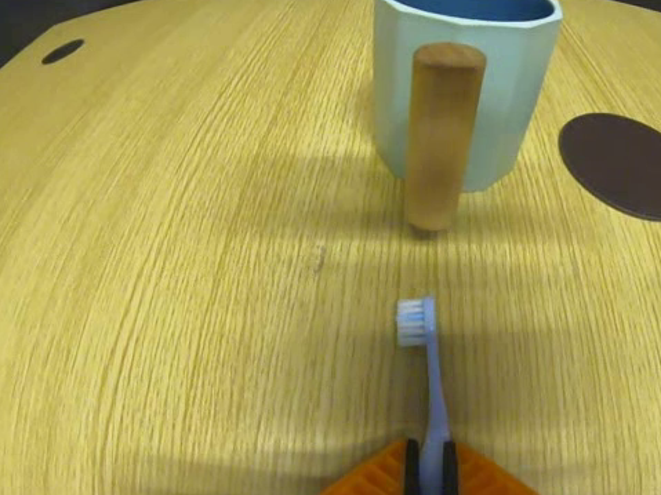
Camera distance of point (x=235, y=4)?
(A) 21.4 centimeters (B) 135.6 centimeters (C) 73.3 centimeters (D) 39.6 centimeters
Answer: D
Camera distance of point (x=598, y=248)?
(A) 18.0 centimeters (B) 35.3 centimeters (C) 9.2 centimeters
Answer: A
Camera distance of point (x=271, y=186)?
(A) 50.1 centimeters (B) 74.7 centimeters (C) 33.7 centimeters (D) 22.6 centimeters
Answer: D
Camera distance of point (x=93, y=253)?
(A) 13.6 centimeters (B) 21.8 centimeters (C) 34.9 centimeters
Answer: B
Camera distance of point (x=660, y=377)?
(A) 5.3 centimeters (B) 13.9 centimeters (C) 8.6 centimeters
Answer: B
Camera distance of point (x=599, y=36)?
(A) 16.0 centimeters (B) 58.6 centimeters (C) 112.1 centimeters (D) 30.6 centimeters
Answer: D
